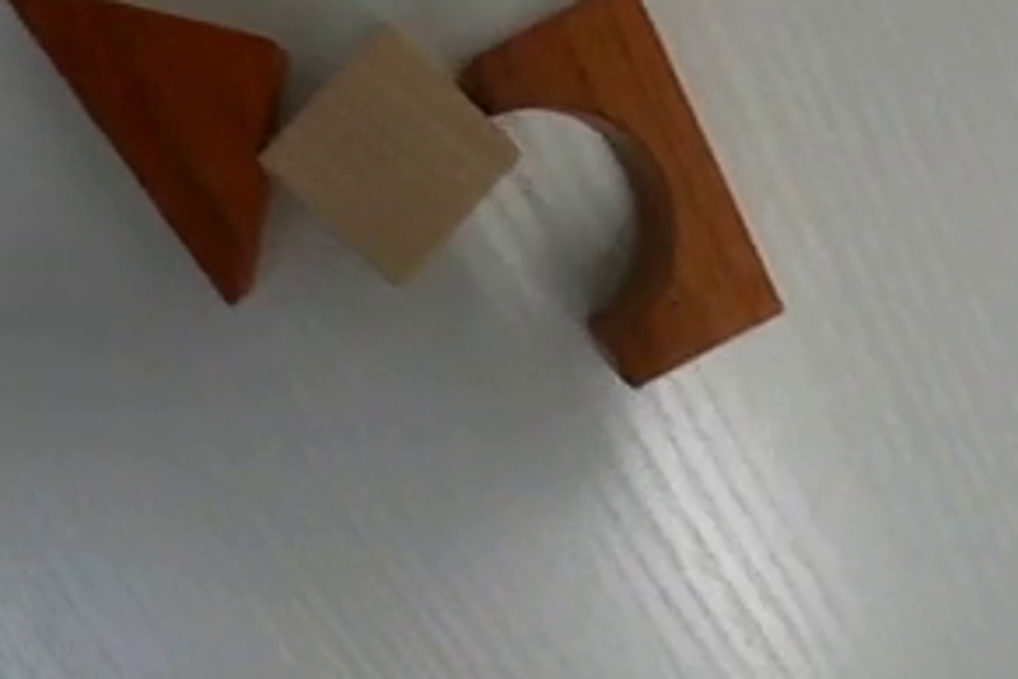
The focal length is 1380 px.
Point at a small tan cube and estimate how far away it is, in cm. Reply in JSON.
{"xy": [393, 152], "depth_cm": 21.4}
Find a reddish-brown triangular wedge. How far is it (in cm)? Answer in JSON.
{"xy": [162, 113], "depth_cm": 20.7}
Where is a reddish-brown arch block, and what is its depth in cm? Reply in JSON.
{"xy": [645, 169], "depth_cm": 23.3}
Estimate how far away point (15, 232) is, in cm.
23.4
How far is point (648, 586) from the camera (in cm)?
26.9
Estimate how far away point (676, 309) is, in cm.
22.9
